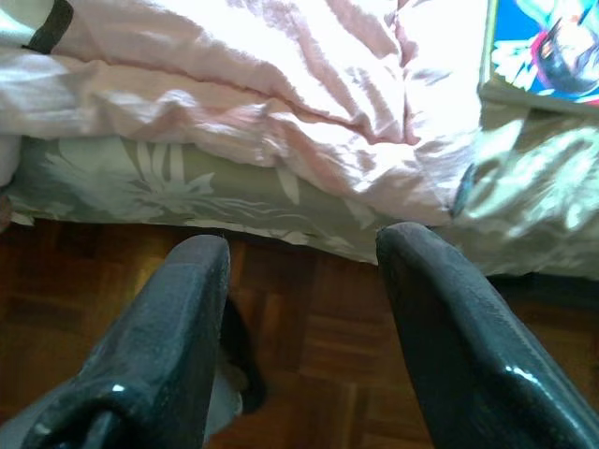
Q1. How much greater is the camera distance to pixel (325, 291) than to pixel (404, 207)?
A1. Pixel (325, 291) sits 42.3 cm further back.

Q2. How much greater is the camera distance to pixel (230, 183) than to pixel (497, 117)?
A2. Pixel (230, 183) sits 4.2 cm further back.

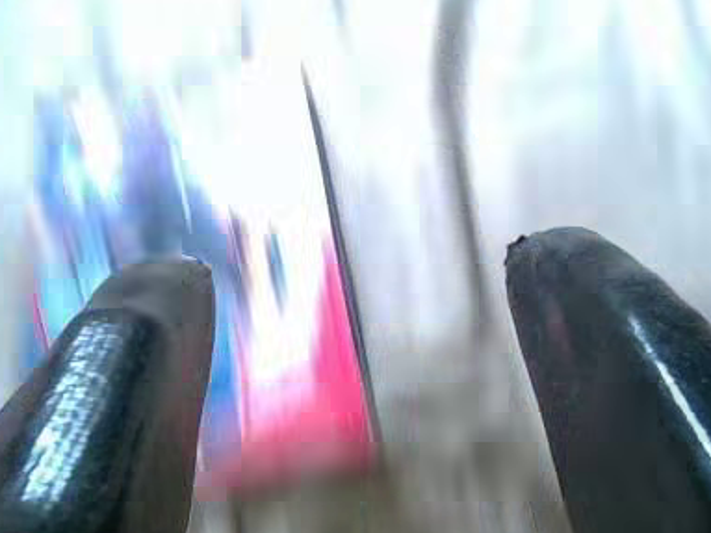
Q3. How much greater is the camera distance to pixel (344, 452) than to pixel (143, 363)?
A3. Pixel (344, 452) sits 25.1 cm further back.

Q4. How much greater is the camera distance to pixel (325, 208) than to pixel (539, 318)?
A4. Pixel (325, 208) sits 27.5 cm further back.

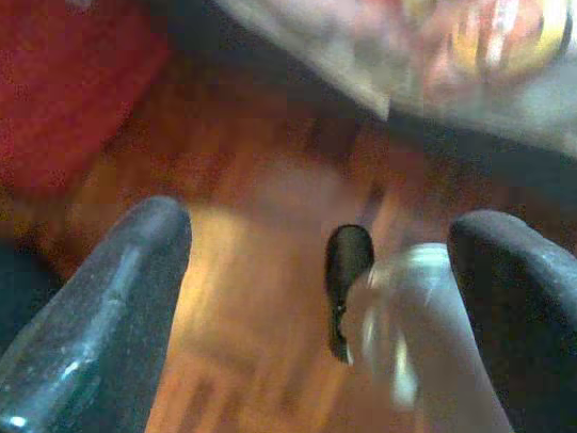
Q5. How much greater is the camera distance to the wooden floor located at (235, 225) than to pixel (533, 403)?
A5. The wooden floor located at (235, 225) sits 59.4 cm further back.

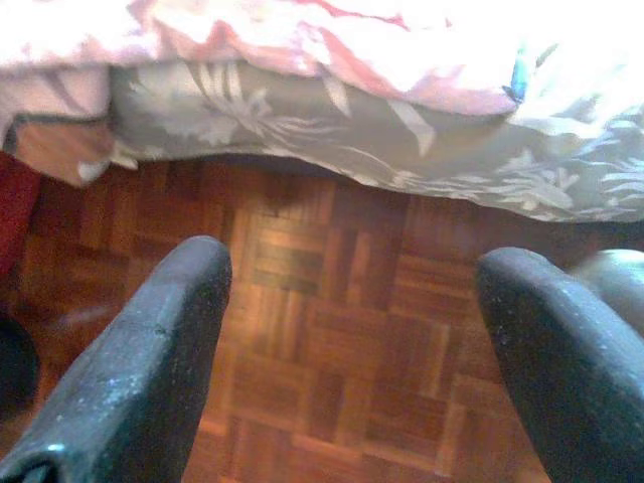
Q6. How much greater is the camera distance to pixel (620, 186) than to pixel (519, 382)?
A6. Pixel (620, 186) sits 28.2 cm further back.

